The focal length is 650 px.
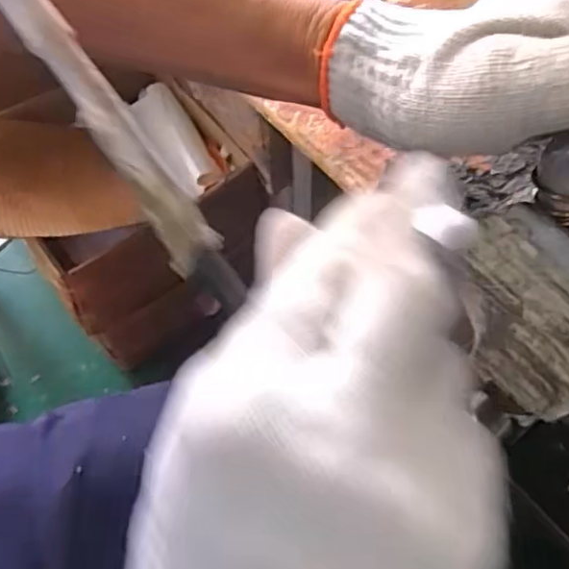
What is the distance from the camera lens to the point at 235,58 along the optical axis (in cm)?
25.3

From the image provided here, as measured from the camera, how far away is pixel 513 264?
0.790ft

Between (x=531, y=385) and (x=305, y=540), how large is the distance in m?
0.124

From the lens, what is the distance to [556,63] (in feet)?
0.594

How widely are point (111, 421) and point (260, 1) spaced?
336 millimetres

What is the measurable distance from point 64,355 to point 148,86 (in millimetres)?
518

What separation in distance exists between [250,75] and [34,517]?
31.5 centimetres

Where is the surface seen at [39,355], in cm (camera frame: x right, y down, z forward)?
(-44.0, 12.3, 123.3)

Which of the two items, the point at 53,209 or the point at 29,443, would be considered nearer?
the point at 29,443

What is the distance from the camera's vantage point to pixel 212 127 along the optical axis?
99.5 cm

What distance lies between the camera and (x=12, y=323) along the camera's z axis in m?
1.233

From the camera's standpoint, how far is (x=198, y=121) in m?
1.003

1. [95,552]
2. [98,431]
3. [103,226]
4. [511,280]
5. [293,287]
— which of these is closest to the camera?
[293,287]

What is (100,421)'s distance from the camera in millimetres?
490

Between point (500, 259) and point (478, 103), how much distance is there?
0.224 feet

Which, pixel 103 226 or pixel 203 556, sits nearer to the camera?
pixel 203 556

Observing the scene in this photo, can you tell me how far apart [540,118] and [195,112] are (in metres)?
0.861

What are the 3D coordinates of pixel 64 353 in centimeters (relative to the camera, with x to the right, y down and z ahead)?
(-39.9, 12.1, 124.1)

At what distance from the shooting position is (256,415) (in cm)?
15.6

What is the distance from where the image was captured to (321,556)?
15.9 cm

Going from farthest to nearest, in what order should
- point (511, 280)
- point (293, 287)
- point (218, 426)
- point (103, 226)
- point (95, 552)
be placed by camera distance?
point (103, 226) > point (95, 552) > point (511, 280) > point (293, 287) > point (218, 426)

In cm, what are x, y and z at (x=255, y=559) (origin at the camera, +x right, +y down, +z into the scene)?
(-0.6, 6.4, 16.3)

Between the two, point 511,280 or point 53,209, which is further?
point 53,209
